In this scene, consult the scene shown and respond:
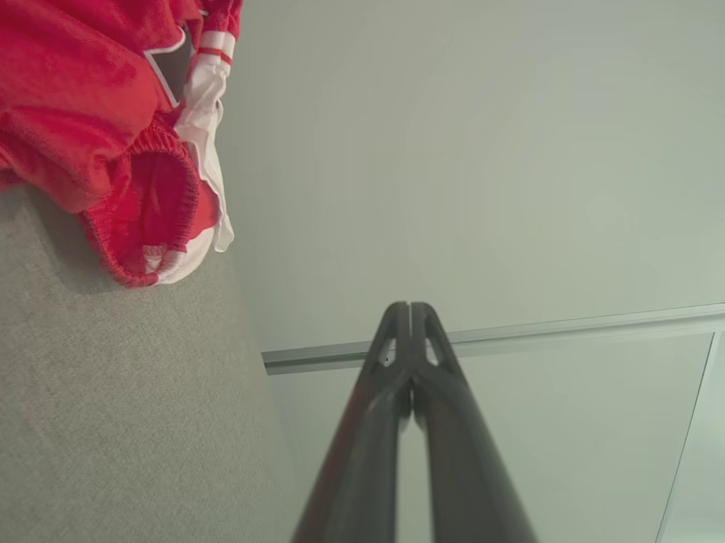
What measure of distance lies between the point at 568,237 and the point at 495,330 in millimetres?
236

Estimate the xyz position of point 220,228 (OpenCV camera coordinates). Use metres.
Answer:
(-0.097, -0.030, 0.294)

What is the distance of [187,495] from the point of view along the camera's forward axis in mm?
278

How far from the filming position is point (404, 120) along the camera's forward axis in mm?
657

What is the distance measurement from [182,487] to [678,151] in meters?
0.856

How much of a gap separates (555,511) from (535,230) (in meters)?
0.817

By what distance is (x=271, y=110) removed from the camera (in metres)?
0.661

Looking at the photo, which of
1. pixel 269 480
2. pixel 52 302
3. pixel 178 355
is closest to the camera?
pixel 52 302

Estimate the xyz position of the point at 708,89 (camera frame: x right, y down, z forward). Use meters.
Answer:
(0.586, -0.314, 0.586)

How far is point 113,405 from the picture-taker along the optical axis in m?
0.226

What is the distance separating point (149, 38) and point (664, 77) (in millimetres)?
756

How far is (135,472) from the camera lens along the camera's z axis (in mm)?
233

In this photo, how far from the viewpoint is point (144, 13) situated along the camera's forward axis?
176 millimetres

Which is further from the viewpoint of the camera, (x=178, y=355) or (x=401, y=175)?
(x=401, y=175)

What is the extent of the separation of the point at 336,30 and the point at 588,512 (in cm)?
129.2

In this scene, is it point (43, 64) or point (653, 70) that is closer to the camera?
point (43, 64)

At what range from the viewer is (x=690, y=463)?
890mm

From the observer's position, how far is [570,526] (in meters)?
1.007

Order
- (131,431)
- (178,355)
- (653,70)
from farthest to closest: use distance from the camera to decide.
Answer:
(653,70) → (178,355) → (131,431)

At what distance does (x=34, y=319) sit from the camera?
18.9 centimetres

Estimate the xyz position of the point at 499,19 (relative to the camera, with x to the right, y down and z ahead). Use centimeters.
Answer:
(21.4, -39.4, 59.3)

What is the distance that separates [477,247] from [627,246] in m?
0.301

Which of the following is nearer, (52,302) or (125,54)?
(125,54)
